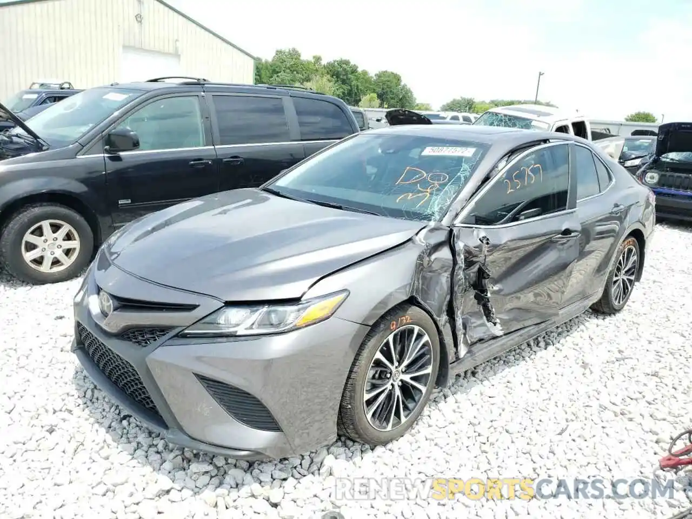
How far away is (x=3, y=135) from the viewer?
4.81 m

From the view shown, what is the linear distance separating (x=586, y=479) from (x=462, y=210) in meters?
1.52

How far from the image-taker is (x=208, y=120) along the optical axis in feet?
18.5

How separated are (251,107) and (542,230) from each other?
3662 mm

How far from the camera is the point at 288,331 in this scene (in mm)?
2314

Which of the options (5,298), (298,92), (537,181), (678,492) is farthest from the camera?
(298,92)

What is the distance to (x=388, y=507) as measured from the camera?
247 cm

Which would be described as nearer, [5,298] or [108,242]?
[108,242]

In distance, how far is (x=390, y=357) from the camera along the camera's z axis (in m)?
2.71

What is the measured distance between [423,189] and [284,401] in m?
1.55

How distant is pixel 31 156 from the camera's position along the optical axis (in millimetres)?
4664

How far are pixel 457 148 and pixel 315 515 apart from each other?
2270mm

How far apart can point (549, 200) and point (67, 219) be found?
3.95 meters

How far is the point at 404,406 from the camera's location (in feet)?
9.48

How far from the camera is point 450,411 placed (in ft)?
10.6

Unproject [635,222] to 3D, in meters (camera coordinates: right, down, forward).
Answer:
(2.42, -0.31, 4.60)

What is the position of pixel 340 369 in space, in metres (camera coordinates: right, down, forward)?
(-0.03, 0.49, 2.44)

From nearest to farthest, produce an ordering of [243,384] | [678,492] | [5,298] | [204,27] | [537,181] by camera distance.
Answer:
[243,384] < [678,492] < [537,181] < [5,298] < [204,27]

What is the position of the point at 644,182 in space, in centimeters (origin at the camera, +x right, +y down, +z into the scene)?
(518, -134, 955)

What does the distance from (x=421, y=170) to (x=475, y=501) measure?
6.14 feet

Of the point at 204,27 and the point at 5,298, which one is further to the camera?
the point at 204,27

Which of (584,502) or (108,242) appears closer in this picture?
(584,502)

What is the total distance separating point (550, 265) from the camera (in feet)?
11.7
